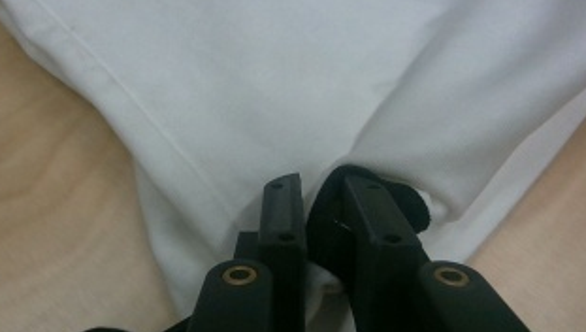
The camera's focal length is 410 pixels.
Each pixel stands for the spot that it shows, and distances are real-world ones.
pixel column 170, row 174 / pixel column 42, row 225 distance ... 2 in
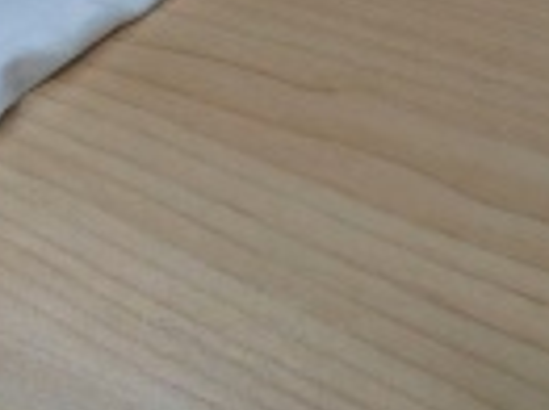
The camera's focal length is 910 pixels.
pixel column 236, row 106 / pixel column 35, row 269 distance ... 2 in
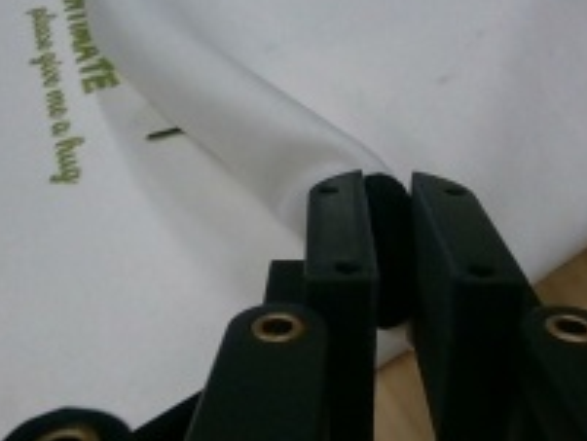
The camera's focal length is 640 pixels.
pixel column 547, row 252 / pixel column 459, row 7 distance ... 3 in
